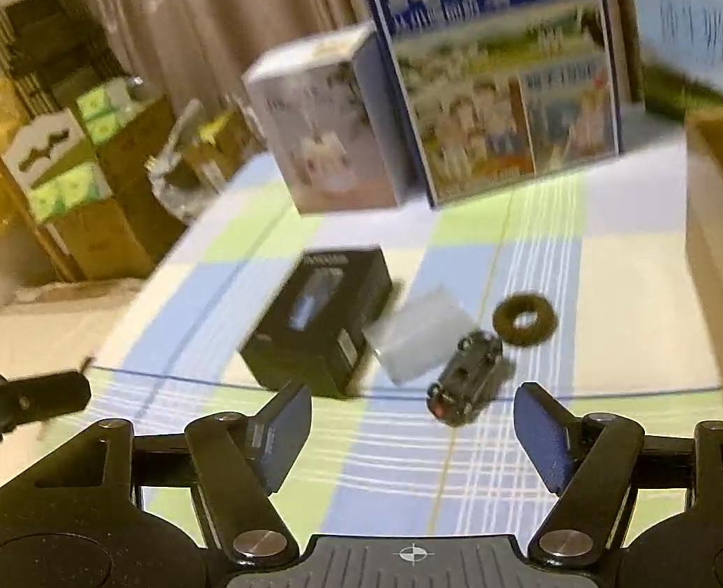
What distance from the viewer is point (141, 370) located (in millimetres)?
491

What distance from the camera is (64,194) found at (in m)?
1.108

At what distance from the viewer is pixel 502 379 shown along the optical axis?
13.79 inches

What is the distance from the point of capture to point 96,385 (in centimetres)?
49.7

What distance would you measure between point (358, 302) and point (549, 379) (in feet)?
0.505

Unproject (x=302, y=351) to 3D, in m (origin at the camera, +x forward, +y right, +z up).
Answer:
(0.373, -0.042, -0.041)

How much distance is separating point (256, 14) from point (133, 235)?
0.816 m

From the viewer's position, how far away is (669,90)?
1.655 feet

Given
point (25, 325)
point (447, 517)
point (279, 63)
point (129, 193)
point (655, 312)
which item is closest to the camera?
point (447, 517)

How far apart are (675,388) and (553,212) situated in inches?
9.12

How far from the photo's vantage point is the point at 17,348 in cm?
122.7

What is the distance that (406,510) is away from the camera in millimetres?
297

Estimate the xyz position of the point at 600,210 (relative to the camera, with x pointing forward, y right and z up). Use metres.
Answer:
(0.450, 0.223, 0.077)

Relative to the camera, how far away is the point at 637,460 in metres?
0.076

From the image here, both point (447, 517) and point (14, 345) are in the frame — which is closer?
point (447, 517)

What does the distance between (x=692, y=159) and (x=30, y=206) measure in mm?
1385

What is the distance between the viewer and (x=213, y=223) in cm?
68.6

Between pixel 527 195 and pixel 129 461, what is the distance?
1.615 ft

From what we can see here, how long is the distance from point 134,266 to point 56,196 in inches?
10.81

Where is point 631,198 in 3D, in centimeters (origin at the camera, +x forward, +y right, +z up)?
(44.6, 25.6, 9.0)

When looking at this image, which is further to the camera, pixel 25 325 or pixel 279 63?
pixel 25 325

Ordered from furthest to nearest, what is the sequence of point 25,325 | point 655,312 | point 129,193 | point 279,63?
point 25,325 > point 129,193 > point 279,63 > point 655,312

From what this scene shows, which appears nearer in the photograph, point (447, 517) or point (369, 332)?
point (447, 517)
